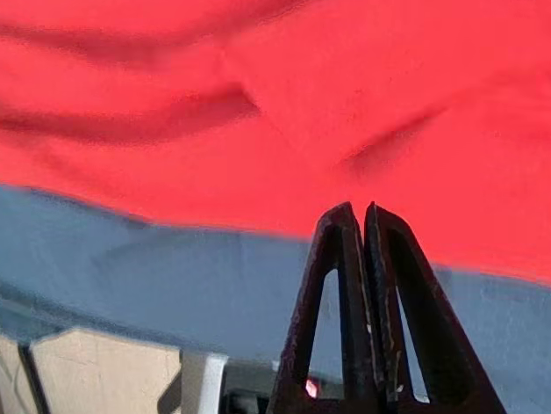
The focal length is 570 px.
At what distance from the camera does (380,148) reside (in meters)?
0.241

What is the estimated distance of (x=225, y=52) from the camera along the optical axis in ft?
0.815

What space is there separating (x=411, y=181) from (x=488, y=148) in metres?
0.036

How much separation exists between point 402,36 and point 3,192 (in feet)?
0.908

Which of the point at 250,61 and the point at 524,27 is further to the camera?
the point at 250,61

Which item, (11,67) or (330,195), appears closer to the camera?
(330,195)

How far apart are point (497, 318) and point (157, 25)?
213 millimetres

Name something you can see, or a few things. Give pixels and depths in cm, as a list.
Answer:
- red cloth (276, 38): 23.0 cm

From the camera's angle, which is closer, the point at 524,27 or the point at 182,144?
the point at 524,27

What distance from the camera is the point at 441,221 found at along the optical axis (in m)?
0.234

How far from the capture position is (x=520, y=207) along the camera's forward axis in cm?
21.3

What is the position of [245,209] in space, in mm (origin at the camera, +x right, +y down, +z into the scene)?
(-15, 2, 281)

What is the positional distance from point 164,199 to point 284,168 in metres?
0.073

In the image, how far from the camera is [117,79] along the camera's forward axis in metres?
0.287

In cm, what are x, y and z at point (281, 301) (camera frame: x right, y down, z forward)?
(0.3, 5.2, 30.6)

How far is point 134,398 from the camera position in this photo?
4.195 ft

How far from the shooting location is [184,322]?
0.359 m

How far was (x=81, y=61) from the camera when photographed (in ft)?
0.970
